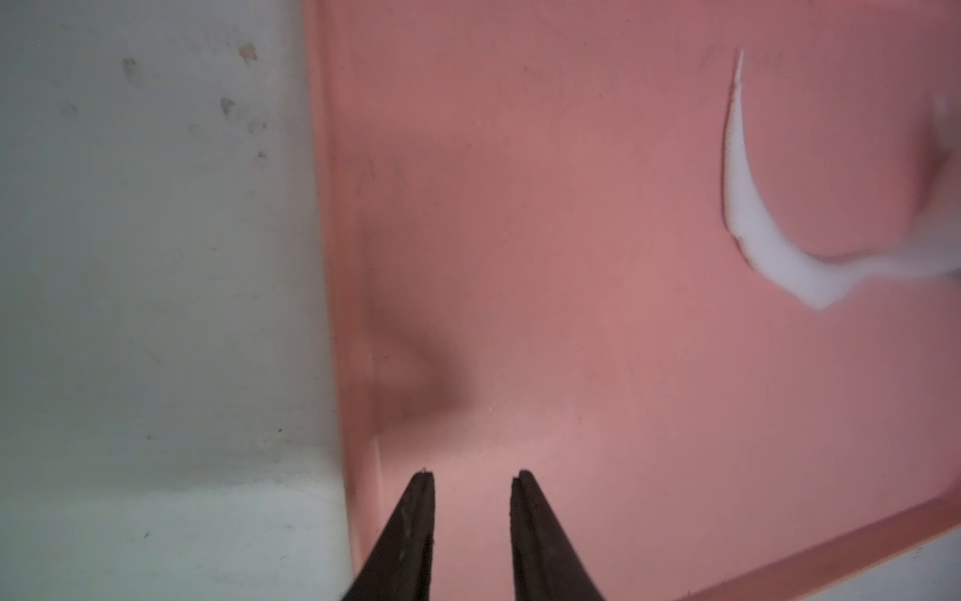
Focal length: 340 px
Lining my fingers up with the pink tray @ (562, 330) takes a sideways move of 3.1 cm right.
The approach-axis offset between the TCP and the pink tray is 4.2 cm.
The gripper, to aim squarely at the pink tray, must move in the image up.
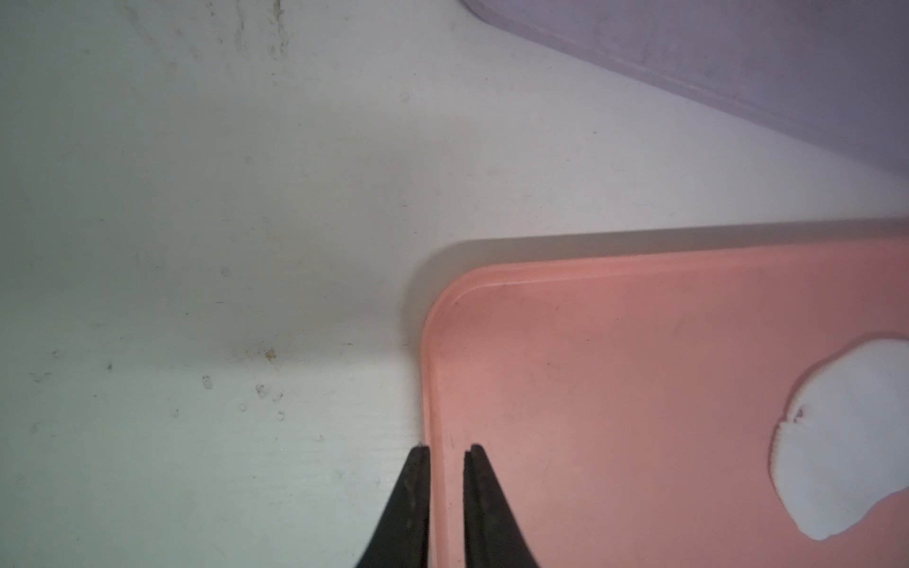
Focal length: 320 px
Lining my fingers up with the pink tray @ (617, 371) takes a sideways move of 8.5 cm right.
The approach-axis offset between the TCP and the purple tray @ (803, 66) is 13.8 cm.
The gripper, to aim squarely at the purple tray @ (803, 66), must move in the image up.
